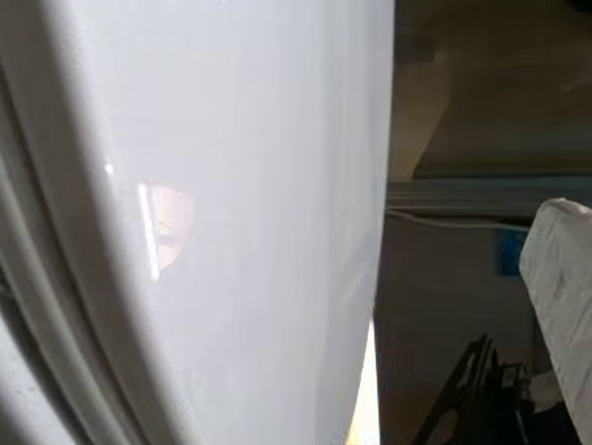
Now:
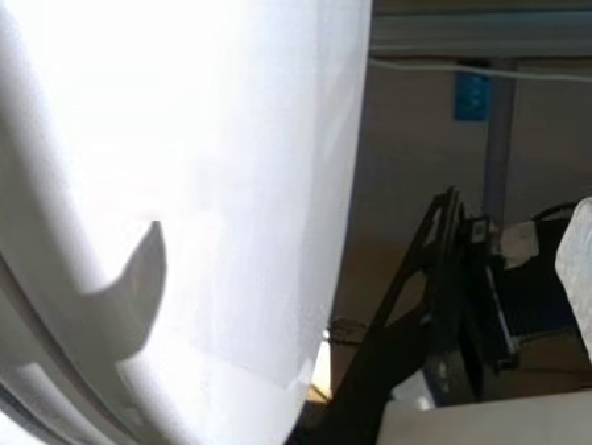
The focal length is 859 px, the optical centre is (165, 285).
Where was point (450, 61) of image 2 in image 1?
[491, 220]
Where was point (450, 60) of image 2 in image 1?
[491, 218]
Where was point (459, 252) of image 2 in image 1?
[490, 396]
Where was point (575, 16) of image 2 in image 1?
out of view
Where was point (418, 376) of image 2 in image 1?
out of view
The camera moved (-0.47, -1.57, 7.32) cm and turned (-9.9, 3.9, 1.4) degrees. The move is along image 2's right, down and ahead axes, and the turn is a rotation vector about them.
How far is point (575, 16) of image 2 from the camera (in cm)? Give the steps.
In image 1: out of view, so can't triangulate
Estimated depth ≈ 122.9 cm
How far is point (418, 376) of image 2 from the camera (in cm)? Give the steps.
In image 1: out of view, so can't triangulate
Estimated depth ≈ 52.7 cm
